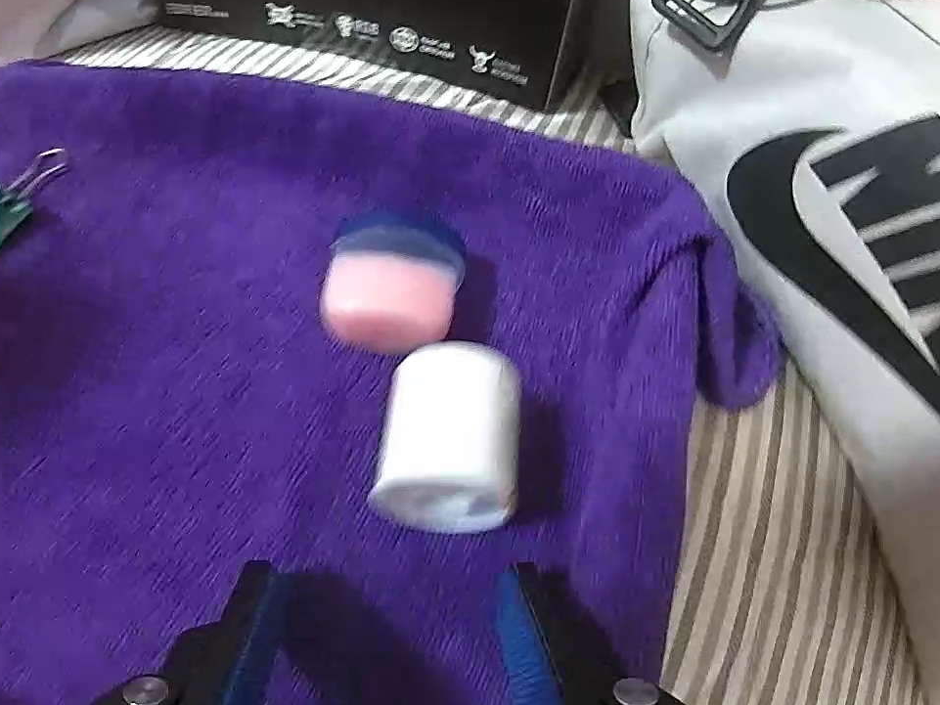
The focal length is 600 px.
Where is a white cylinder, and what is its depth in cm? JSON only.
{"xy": [451, 436], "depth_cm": 11.8}
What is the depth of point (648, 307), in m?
0.14
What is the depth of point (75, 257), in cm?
17.2
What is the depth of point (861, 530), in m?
0.14
